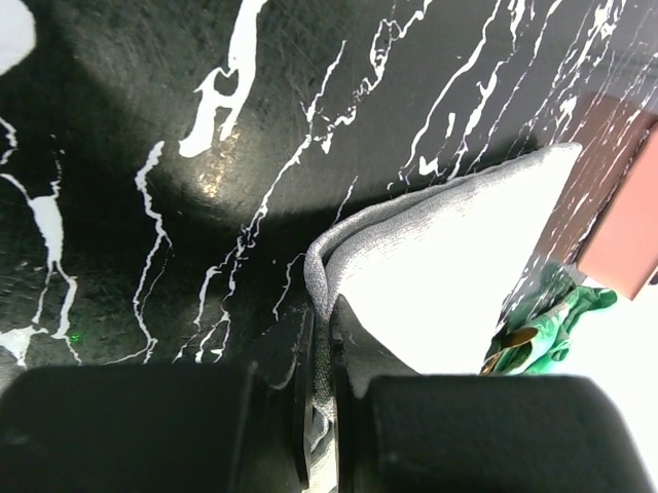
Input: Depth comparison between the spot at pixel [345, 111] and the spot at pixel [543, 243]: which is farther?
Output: the spot at pixel [543, 243]
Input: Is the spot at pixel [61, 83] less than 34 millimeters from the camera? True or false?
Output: false
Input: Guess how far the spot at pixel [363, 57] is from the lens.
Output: approximately 125 millimeters
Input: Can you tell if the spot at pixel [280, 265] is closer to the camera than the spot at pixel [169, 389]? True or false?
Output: false
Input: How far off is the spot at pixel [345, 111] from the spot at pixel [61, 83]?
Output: approximately 80 millimeters
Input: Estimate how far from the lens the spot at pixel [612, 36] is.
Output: approximately 254 millimeters
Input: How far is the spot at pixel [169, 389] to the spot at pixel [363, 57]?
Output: approximately 118 millimeters
